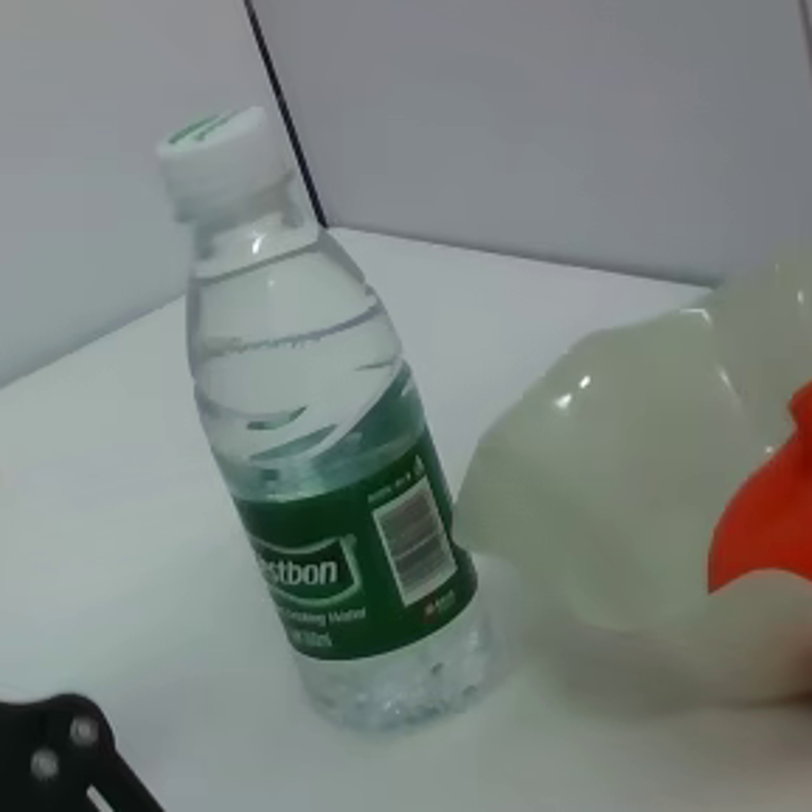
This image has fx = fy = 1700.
Q: Let me know whether the bottle @ (x=324, y=453) exceeds 0.1 m in width.
1: Yes
2: No
A: 2: No
Q: How long is the bottle @ (x=324, y=453) from one end to the other?
1: 0.177 m
2: 0.354 m
A: 1: 0.177 m
Q: Of the bottle @ (x=324, y=453) and the plate @ (x=630, y=470), which has the smaller depth?
1: the bottle
2: the plate
A: 1: the bottle
